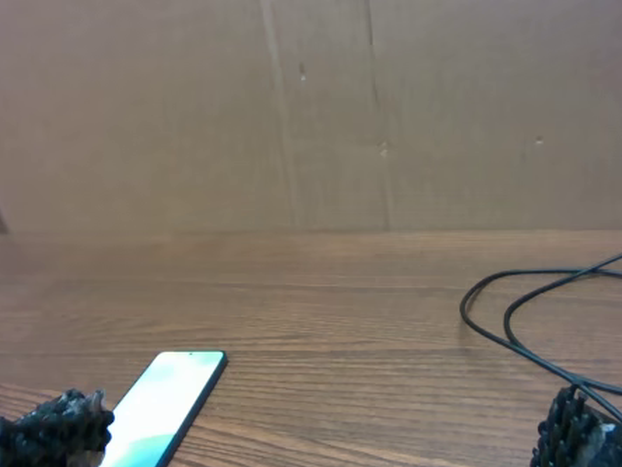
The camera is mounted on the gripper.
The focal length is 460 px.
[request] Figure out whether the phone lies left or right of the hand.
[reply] Horizontally, the phone is offset from the gripper to the left.
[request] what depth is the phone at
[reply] From the viewpoint of this photo, the phone is 0.380m away.
